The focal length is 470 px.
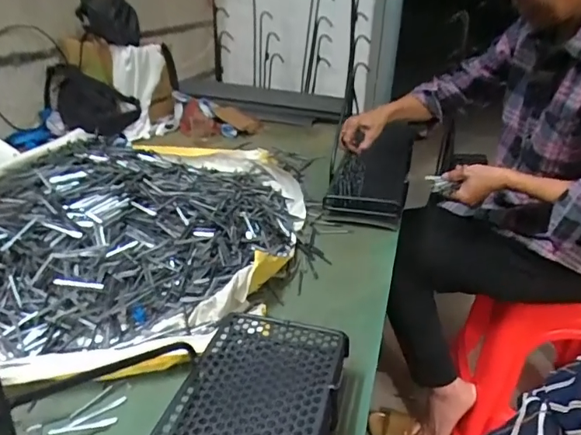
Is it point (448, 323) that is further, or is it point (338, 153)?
point (448, 323)

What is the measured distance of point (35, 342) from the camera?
609mm

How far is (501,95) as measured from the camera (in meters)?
1.176

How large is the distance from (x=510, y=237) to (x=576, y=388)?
685mm

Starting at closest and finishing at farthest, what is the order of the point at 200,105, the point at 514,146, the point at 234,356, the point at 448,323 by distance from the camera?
the point at 234,356
the point at 514,146
the point at 448,323
the point at 200,105

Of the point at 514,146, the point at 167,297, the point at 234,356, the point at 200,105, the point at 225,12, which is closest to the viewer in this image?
the point at 234,356

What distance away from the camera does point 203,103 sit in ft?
5.195

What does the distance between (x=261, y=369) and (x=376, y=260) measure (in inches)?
15.16

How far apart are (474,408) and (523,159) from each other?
0.627 meters

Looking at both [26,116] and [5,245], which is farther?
[26,116]

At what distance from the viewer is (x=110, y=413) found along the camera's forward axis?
1.733ft

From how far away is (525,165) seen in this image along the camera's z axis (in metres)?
0.958

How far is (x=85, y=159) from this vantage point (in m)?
0.863

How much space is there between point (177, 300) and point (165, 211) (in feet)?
0.684

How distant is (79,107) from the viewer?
1.432 meters

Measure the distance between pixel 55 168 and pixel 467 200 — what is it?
0.777m

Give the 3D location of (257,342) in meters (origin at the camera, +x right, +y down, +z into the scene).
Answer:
(-0.037, 0.142, 0.539)

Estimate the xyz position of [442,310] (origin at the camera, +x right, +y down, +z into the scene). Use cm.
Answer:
(40.0, 24.5, 125.2)

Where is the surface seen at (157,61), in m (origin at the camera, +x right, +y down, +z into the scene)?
(-0.394, -0.461, 1.405)

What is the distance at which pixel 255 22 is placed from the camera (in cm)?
236.1

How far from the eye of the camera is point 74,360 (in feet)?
1.846

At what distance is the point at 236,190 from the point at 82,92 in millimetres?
773

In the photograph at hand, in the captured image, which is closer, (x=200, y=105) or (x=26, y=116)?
(x=26, y=116)
